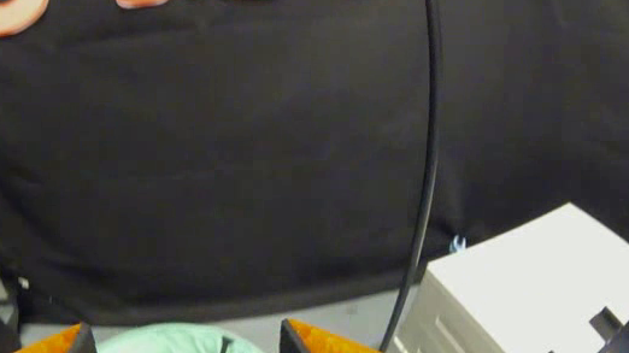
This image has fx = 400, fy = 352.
measured depth of pixel (139, 209) ... 89.4 centimetres
depth to pixel (81, 272) ... 93.6 centimetres
more distant: pixel (59, 217) or pixel (419, 180) ... Pixel (419, 180)
far object pixel (65, 192) vs pixel (389, 71) ... Pixel (389, 71)
pixel (143, 277) range from camera ... 101.2 centimetres
